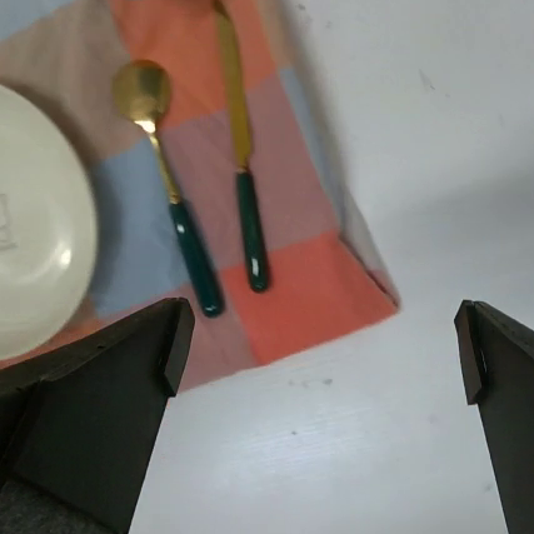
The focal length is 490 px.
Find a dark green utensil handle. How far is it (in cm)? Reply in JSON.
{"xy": [195, 254], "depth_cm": 33.5}
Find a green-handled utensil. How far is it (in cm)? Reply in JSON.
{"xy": [256, 260], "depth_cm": 32.8}
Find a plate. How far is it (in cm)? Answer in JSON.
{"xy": [11, 200], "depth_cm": 35.1}
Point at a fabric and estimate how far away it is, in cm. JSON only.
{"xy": [31, 23], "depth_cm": 33.4}
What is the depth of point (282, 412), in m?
0.35
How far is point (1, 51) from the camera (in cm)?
33.9
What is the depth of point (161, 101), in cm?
32.9
